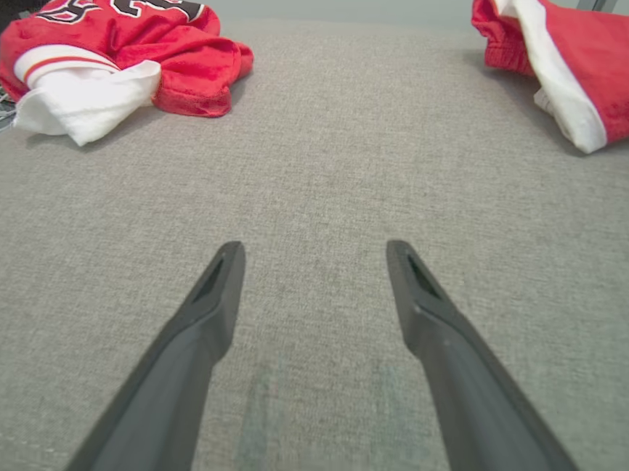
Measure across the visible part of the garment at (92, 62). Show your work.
True size ≈ 17.0 cm
Edge pixels: (0, 82), (219, 37)
Size in pixels = √((219 - 0)² + (82 - 37)²) = 224 px
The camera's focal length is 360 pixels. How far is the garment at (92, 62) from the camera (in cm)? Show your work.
Distance = focal length · true size / size in pixels = 360 · 17.0 / 224 = 27.3 cm
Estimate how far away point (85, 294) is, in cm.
16.3
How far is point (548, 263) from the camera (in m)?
0.164
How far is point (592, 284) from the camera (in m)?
0.158
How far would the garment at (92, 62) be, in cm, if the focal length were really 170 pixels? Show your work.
Distance = focal length · true size / size in pixels = 170 · 17.0 / 224 = 12.9 cm
